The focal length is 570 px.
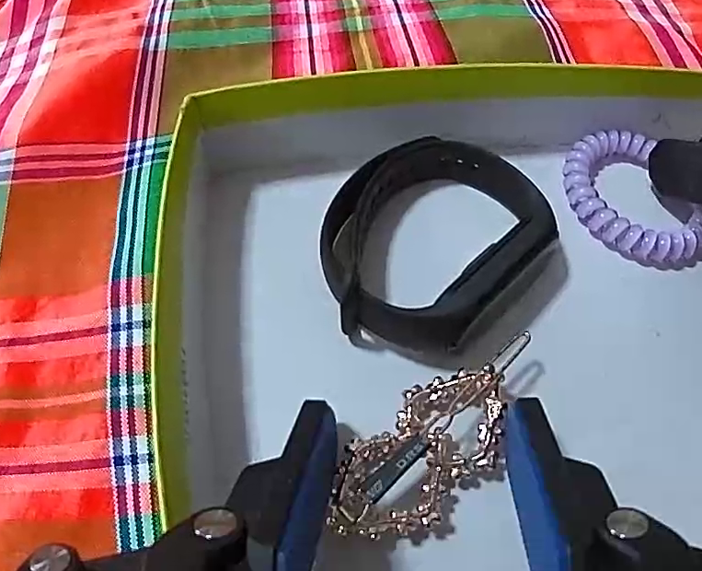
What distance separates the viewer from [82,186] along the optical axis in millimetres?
166

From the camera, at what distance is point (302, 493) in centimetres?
9.4

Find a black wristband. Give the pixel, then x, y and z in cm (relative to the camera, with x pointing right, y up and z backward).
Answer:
[436,254], at (2.3, 0.8, -15.4)

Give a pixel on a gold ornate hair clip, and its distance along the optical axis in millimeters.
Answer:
(427, 457), 125 millimeters

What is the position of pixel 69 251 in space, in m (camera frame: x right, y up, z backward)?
(-0.085, 0.009, -0.154)

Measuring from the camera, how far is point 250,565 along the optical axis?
76mm

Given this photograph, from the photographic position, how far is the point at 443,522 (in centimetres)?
11.9

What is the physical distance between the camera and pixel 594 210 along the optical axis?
15.6 centimetres

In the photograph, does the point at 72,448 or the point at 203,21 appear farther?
the point at 203,21

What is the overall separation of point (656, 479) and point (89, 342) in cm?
15.2

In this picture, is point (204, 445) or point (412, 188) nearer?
point (204, 445)

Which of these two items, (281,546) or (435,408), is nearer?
(281,546)

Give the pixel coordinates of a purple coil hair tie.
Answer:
(620, 213)

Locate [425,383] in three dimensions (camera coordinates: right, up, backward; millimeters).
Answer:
(18, -24, -136)

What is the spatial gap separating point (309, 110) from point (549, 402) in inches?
4.01

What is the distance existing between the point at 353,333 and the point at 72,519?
0.09 m

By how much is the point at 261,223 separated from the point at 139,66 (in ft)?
0.29

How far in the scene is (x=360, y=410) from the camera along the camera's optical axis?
0.437ft

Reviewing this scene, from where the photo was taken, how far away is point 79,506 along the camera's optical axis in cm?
12.0

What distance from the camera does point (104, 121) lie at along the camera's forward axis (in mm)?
178
